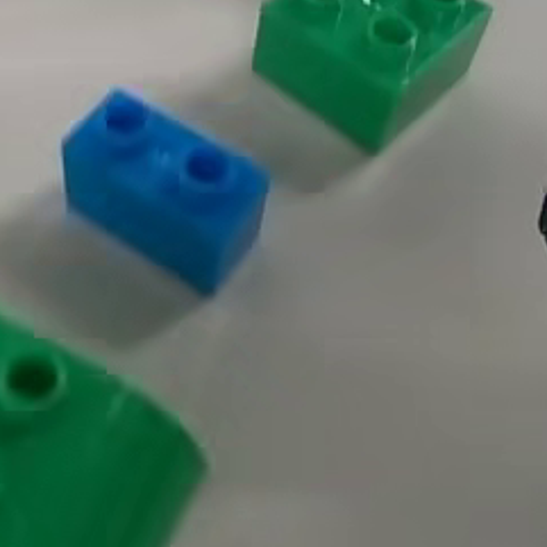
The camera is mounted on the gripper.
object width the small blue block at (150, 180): 0.023 meters
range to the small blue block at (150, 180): 0.147 meters
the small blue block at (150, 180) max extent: 0.035 meters
